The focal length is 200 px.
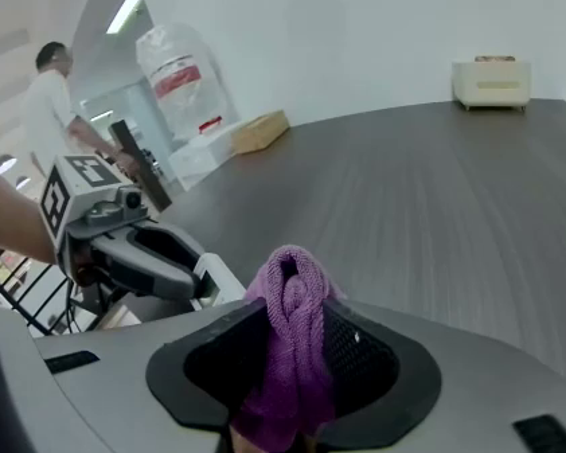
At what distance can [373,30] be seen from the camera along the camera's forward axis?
422 mm

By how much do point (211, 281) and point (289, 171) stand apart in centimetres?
32.2

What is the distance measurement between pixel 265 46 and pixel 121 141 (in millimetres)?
1781

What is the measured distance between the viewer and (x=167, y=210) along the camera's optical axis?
1.679 ft

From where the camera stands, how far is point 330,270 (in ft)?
0.651

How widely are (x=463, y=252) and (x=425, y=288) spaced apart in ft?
0.182

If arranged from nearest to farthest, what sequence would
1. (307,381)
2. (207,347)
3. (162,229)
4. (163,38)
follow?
(207,347) → (307,381) → (162,229) → (163,38)

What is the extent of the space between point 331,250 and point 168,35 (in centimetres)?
88.8

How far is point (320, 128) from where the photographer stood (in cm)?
62.2

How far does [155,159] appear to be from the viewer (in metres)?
3.874

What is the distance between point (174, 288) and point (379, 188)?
27.5 cm

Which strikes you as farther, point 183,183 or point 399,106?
point 183,183

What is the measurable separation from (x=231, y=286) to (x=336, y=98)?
2.436 feet

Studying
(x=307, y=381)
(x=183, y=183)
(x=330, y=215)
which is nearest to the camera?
(x=307, y=381)

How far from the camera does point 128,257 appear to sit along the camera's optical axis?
5.77 inches

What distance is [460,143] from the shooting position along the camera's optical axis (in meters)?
0.278

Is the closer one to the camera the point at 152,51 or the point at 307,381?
the point at 307,381

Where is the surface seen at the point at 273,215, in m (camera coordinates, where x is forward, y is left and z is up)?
(0.312, 0.015, 0.016)

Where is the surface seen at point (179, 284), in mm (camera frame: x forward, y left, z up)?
(154, 83, -48)

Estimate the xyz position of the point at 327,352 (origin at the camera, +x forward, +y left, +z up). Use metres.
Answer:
(0.100, -0.023, -0.068)

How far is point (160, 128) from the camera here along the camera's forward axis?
3308 mm

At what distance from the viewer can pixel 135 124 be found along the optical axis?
341.4 cm

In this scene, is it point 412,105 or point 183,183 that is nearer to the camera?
point 412,105
